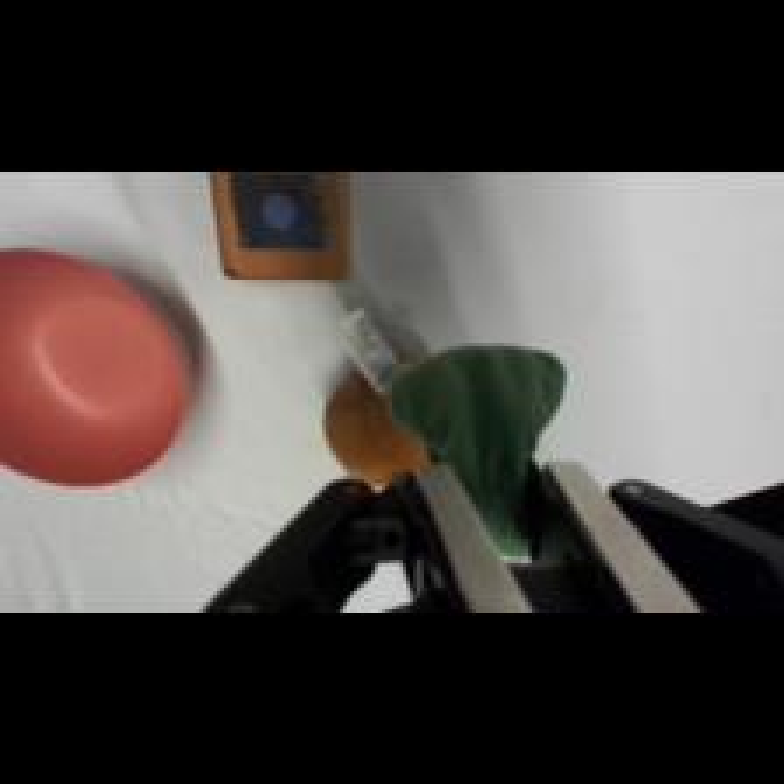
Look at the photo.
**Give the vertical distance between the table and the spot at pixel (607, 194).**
Its height is 0 millimetres.

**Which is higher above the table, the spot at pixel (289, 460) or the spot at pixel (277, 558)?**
It's the spot at pixel (277, 558).

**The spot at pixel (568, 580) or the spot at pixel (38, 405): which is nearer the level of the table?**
It's the spot at pixel (38, 405).

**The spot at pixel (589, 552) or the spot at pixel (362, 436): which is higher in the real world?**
It's the spot at pixel (589, 552).

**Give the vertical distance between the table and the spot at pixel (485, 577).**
It's 286 millimetres up.

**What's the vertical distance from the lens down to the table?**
It's 346 millimetres up.

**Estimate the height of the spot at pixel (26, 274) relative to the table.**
Its height is 30 millimetres.

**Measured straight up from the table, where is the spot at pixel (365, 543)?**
It's 257 millimetres up.

